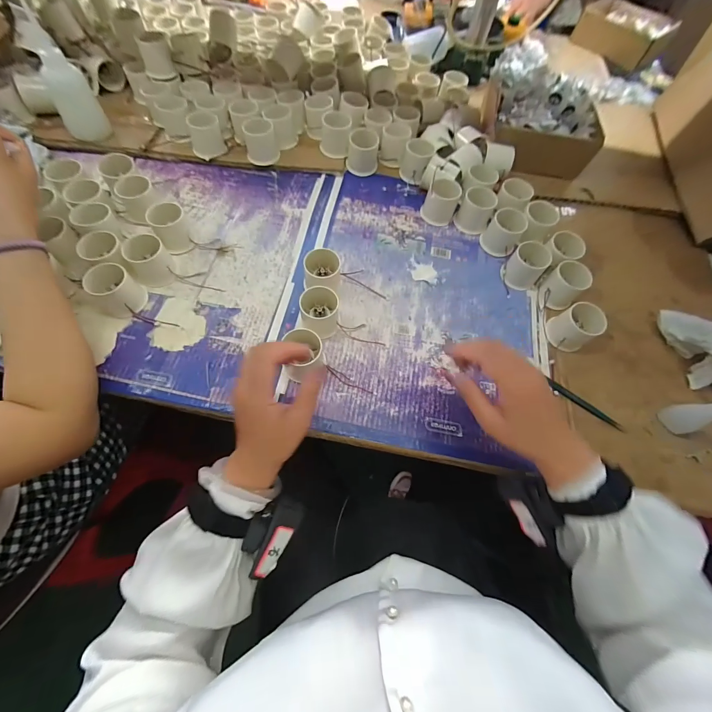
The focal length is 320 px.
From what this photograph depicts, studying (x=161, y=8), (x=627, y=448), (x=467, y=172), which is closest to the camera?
(x=627, y=448)

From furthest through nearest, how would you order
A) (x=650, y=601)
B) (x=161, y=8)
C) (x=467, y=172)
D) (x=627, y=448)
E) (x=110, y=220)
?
(x=161, y=8), (x=467, y=172), (x=110, y=220), (x=627, y=448), (x=650, y=601)

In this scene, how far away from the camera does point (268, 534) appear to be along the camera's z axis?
0.298 m

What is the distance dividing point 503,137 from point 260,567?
28.14 inches

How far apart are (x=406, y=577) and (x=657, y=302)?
0.561 m

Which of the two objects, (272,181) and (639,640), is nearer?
(639,640)

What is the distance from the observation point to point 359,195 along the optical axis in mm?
557

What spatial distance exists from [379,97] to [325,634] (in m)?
0.805

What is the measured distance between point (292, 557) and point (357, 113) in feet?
2.501

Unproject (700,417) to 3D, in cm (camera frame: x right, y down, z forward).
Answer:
(42.3, 7.6, 39.3)

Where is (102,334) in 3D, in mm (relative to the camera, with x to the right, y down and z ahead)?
(-338, -28, 426)

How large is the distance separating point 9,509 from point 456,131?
35.57 inches

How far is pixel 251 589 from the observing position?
1.029 ft

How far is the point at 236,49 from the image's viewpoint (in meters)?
0.640

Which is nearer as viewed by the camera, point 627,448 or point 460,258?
point 627,448

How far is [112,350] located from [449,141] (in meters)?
0.636

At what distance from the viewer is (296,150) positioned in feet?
1.940

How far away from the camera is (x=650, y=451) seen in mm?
411

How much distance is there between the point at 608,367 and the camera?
0.463 metres

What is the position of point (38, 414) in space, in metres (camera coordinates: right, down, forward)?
(-0.332, 0.061, 0.335)

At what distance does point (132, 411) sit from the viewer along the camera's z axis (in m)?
0.667

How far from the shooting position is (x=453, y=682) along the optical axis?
0.207 metres

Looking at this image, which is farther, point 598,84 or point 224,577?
point 598,84
